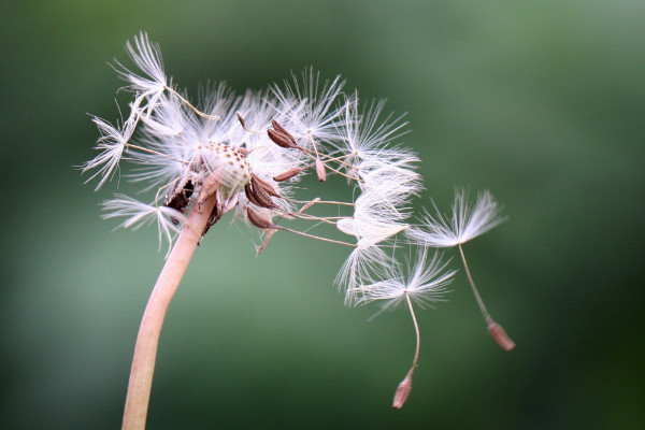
From this vantage point, how far off is the dandelion seed at 462,233? Around 4.0 inches
quick q: the point at 171,108 under 2 inches from the cam? True or false? False
Tell me how far into the scene the point at 220,167 sits, measured from the camera. Around 3.4 inches
Distance of the point at 463,232 from the lens? Around 4.0 inches
Tell me if the point at 367,180 is nearer to the camera than 2 inches. True or false? False
I want to know how far the point at 463,232 is from the point at 367,180. Around 0.4 inches
